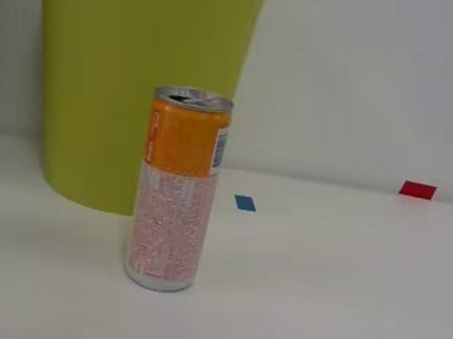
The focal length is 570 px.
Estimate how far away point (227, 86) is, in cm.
49.4
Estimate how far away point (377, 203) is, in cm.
65.9
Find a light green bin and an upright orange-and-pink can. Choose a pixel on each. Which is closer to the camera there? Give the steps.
Light green bin: pixel (140, 49), depth: about 43.0 cm
Upright orange-and-pink can: pixel (177, 191), depth: about 36.2 cm
Compare the depths: 36.2 < 43.0
Closer: upright orange-and-pink can
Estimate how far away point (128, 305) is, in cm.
37.7
